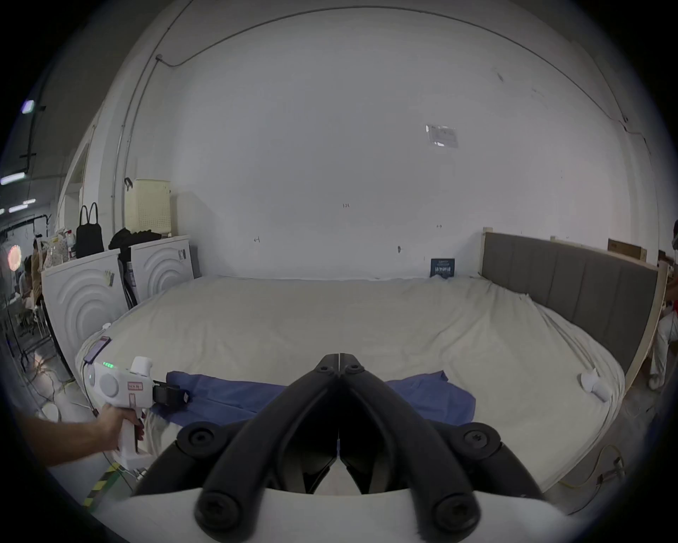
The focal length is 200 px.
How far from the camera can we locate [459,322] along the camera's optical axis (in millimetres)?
601

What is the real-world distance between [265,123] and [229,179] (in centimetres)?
50.6

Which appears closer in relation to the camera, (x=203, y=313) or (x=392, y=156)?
(x=203, y=313)

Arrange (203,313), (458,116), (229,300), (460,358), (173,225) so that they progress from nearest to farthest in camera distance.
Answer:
(460,358), (203,313), (229,300), (458,116), (173,225)

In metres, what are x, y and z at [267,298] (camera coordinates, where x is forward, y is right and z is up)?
(0.909, -0.343, -0.129)

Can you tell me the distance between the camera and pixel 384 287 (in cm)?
104.8

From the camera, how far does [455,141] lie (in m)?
1.054

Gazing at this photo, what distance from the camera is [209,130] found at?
47.63 inches

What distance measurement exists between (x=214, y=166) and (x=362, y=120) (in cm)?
119.1

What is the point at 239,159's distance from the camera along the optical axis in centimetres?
125.2

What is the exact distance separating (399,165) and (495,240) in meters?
0.770

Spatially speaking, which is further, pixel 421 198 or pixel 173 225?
pixel 173 225

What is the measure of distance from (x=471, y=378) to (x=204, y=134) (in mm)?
2264

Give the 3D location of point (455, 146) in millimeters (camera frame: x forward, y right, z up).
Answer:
(1065, 806, 866)

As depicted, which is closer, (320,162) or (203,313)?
(203,313)

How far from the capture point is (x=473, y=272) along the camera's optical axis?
123.9 cm

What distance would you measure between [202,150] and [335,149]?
118.6 centimetres

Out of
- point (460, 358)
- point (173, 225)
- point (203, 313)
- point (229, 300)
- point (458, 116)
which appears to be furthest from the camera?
point (173, 225)

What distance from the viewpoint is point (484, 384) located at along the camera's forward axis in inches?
13.26

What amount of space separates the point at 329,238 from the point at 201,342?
0.982 m

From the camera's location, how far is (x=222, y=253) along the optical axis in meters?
1.435

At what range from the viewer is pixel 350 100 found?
3.518ft

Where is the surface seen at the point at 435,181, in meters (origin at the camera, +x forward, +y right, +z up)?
(1.147, 0.636, 0.600)
